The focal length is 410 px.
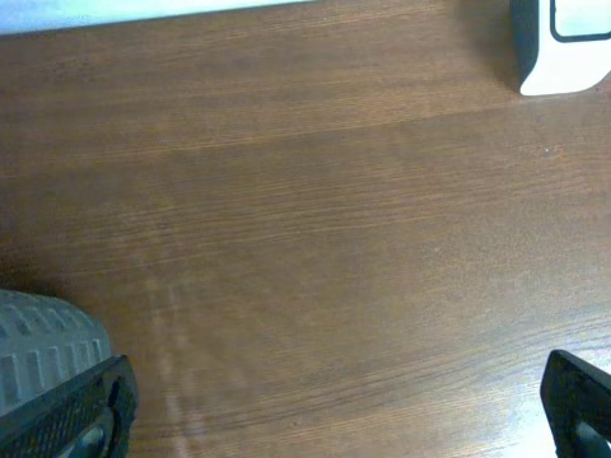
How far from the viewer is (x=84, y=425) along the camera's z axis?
80 mm

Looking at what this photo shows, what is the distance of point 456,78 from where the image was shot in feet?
1.43

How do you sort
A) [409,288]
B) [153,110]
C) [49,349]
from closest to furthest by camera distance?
[49,349] < [409,288] < [153,110]

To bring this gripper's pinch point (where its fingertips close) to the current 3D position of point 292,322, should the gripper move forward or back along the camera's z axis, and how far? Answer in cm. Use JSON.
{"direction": "forward", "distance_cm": 30.7}

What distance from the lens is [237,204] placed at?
1.378 ft

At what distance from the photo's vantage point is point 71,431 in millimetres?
77

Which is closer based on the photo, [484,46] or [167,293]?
[167,293]

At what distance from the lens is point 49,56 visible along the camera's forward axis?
446 millimetres

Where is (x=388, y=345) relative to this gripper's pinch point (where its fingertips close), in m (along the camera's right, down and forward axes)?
(0.074, 0.080, 0.302)

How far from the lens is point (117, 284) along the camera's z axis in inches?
16.17

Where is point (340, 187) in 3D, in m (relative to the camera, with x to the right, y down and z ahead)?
(0.036, -0.042, 0.421)

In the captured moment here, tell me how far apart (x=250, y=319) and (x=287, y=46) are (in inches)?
11.31

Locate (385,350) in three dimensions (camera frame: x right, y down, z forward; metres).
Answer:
(0.078, 0.118, 0.396)

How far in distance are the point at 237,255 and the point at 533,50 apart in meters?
0.35

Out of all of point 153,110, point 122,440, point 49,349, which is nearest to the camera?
point 122,440

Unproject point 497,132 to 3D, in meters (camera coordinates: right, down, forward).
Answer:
(0.206, -0.103, 0.426)

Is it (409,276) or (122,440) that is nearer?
(122,440)

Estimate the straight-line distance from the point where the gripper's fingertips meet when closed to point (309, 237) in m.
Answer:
0.32

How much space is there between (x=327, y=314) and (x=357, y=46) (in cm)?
28.6

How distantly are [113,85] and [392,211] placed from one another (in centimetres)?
31.3

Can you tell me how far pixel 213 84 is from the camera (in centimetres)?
43.9

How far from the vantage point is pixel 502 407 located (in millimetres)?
386

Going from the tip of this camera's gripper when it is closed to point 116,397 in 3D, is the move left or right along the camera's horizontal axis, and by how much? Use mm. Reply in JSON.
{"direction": "left", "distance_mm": 48}

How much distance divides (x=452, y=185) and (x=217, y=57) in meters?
0.28

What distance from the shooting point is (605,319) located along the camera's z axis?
1.297ft

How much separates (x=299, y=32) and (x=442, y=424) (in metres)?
0.43

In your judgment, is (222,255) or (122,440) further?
(222,255)
